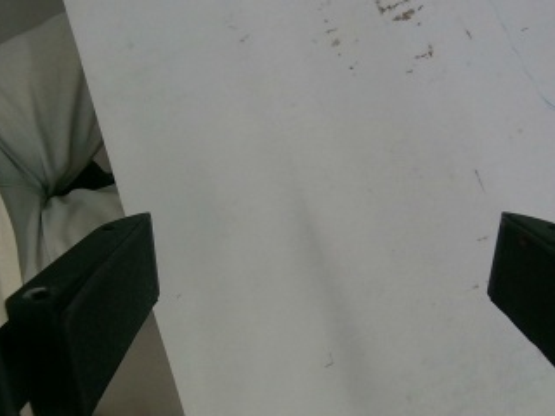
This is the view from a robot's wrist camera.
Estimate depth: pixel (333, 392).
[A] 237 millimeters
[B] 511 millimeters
[A]
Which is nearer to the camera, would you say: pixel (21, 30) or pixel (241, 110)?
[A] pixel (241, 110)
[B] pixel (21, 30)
[A]
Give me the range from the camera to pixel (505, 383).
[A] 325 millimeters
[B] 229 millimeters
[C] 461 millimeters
[B]
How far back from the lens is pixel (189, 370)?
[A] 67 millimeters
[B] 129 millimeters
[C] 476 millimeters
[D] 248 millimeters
[D]
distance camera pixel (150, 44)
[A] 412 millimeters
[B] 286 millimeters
[B]
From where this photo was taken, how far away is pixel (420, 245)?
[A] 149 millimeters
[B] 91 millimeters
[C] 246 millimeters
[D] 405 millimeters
[C]
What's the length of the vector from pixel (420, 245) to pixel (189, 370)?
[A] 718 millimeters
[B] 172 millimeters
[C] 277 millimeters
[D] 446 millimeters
[B]
